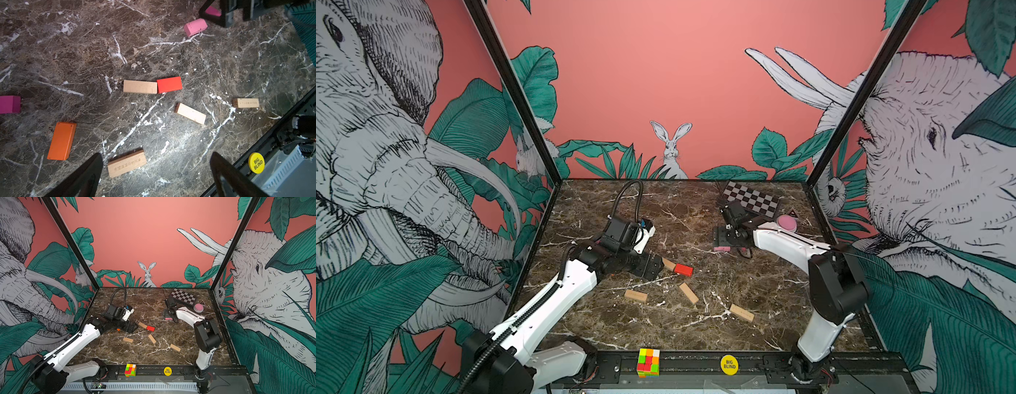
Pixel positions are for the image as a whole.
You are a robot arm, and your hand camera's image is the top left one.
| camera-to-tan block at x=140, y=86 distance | 24.7 cm |
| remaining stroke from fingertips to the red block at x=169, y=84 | 18.3 cm |
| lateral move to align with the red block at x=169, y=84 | right: 3.4 cm |
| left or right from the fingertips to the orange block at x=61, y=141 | left |
